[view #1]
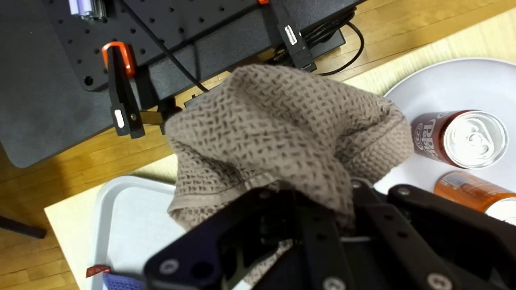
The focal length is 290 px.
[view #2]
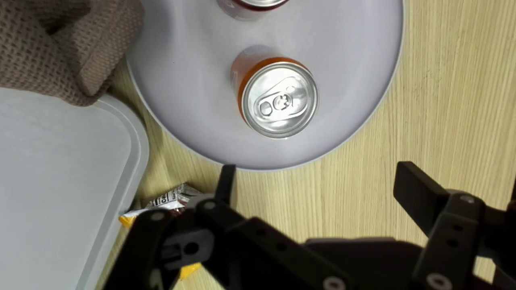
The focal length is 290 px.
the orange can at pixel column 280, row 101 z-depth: 7.9 inches
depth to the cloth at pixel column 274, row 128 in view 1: 5.0 inches
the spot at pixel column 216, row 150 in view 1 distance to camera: 5.3 inches
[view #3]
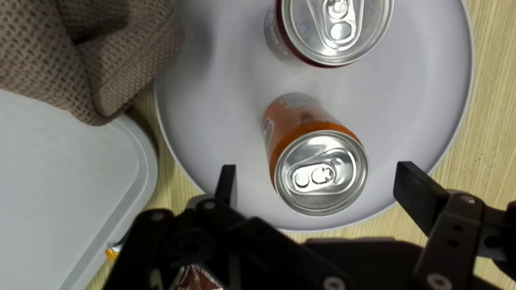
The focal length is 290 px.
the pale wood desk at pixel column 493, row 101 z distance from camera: 10.7 inches
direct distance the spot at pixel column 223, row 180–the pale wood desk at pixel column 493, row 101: 10.8 inches
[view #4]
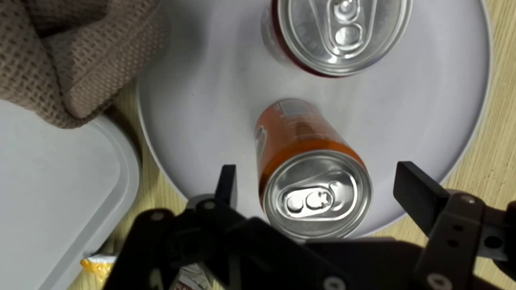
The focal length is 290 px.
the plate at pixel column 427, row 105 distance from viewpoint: 9.4 inches
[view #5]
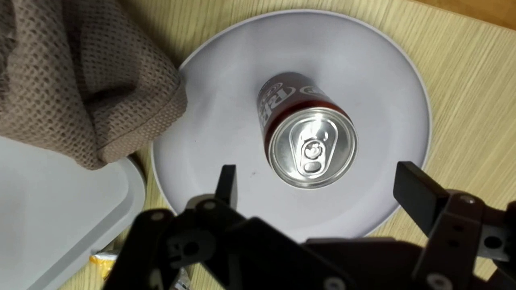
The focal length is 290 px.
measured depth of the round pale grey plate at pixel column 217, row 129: 10.9 inches
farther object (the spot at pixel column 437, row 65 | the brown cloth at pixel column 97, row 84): the spot at pixel column 437, row 65
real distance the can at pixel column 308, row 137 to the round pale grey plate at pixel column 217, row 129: 4.9 inches
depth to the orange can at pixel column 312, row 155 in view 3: 6.4 inches
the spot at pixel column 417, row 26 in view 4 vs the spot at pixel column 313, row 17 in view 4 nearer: the spot at pixel column 313, row 17 in view 4
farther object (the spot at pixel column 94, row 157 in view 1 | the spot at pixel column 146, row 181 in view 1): the spot at pixel column 94, row 157 in view 1
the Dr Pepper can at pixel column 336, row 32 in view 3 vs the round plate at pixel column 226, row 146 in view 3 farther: the round plate
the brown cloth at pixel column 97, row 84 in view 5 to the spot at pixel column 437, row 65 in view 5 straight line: 11.2 inches
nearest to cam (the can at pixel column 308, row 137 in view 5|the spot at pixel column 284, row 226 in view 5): the can at pixel column 308, row 137 in view 5
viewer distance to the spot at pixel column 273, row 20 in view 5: 9.2 inches
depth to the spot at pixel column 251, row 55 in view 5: 9.7 inches
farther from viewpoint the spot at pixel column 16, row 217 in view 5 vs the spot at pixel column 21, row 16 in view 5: the spot at pixel column 16, row 217 in view 5
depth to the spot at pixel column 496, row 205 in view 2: 16.3 inches
